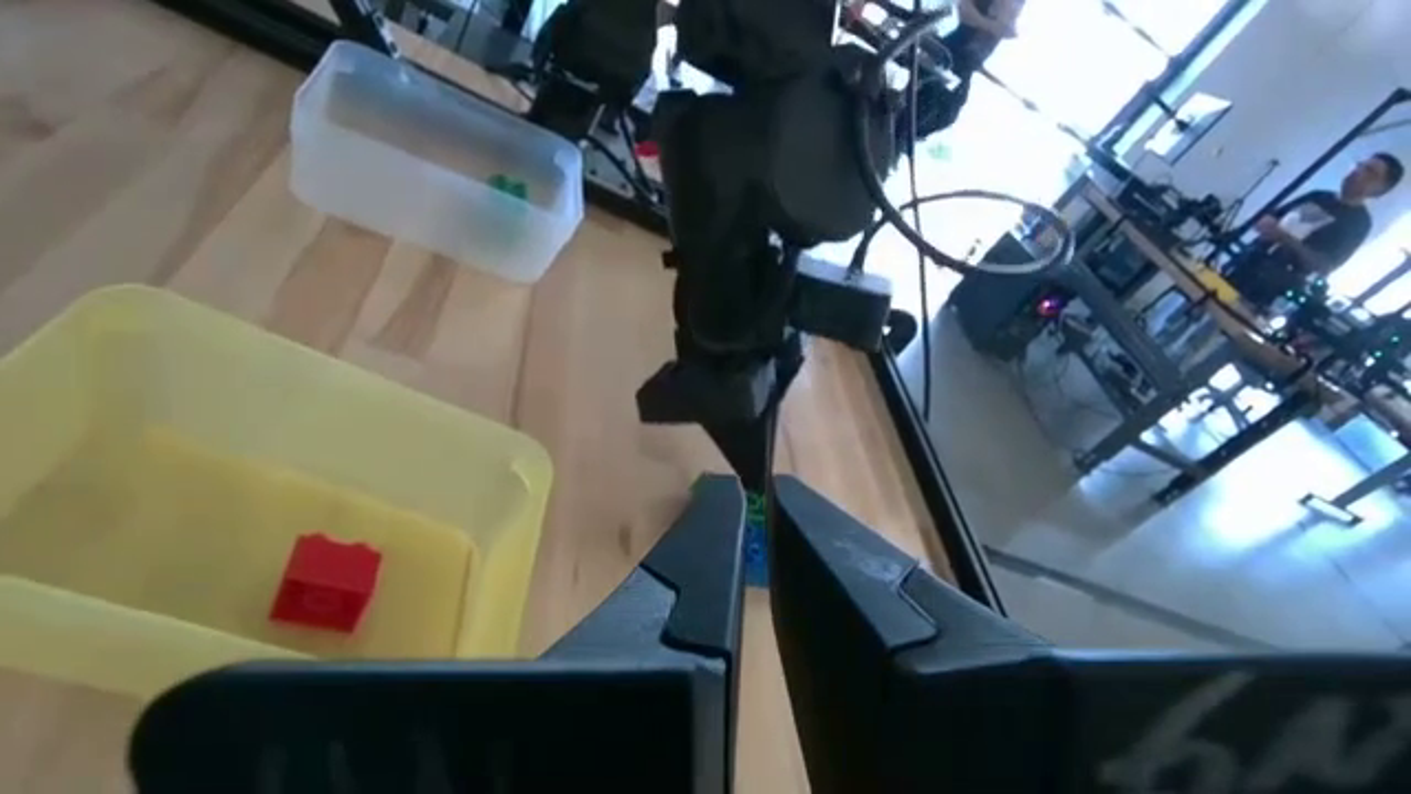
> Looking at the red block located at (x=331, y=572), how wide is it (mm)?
About 31 mm across.
